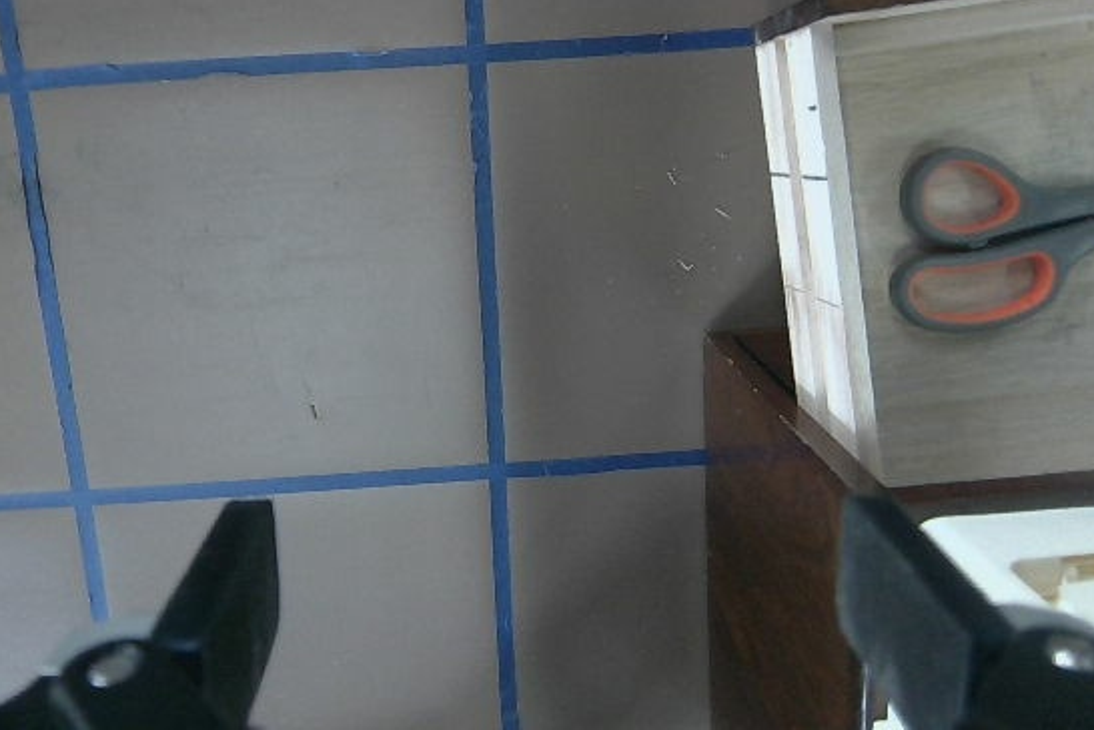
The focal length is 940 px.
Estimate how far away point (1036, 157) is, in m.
0.392
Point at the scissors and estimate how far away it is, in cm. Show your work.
Position in the image: (1024, 233)
Opposite edges: (996, 326), (1012, 172)
Size in pixels = √((1012 − 996)² + (326 − 172)²) = 155 px
Actual size ≈ 6.5 cm
Distance from the camera = focal length × actual size / size in pixels = 940 × 6.5 / 155 = 39.4 cm
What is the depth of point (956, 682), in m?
0.099
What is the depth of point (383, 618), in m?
0.557
